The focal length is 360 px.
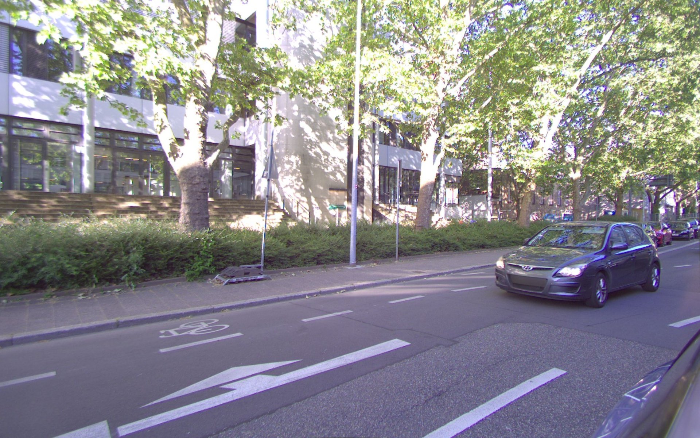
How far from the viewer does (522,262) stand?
675 cm

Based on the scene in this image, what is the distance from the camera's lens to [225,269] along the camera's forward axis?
26.1 ft

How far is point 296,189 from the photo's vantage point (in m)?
19.1

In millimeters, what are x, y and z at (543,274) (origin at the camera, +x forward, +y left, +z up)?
(6423, -3516, -1017)

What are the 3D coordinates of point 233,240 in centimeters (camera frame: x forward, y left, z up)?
(848, 263, -57)

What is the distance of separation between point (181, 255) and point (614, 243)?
842 centimetres

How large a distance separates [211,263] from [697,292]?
10139mm

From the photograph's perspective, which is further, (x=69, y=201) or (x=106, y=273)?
(x=69, y=201)

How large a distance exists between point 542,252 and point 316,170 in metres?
14.3

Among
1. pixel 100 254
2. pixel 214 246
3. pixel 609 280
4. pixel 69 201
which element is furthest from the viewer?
pixel 69 201

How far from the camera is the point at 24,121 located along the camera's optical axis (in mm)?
16257

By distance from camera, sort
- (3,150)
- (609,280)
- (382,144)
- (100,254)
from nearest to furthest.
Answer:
(609,280) → (100,254) → (3,150) → (382,144)

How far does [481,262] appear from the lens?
12.0m

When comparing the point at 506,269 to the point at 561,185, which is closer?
the point at 506,269

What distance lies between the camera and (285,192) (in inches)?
751

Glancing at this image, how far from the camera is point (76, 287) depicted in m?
6.55

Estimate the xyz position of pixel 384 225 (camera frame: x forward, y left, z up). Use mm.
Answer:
(14060, -1538, -413)

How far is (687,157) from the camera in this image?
34.9 meters

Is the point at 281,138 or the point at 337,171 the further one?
the point at 337,171

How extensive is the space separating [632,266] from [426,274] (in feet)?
14.5

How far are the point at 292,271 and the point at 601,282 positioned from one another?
6527 millimetres

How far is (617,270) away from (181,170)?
9142mm

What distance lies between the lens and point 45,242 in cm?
606
